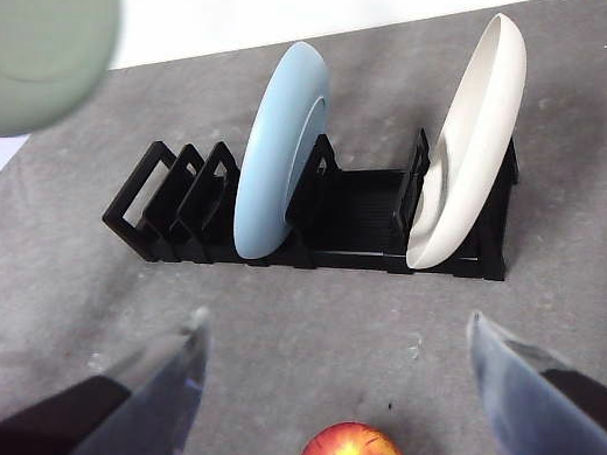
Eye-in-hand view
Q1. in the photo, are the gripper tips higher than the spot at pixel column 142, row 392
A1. Yes.

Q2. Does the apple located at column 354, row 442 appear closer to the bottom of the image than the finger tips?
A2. Yes.

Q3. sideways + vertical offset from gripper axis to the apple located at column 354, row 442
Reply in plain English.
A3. Approximately 0.008 metres to the right and 0.176 metres down.

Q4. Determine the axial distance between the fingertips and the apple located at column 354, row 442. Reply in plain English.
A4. 0.146 metres ahead.

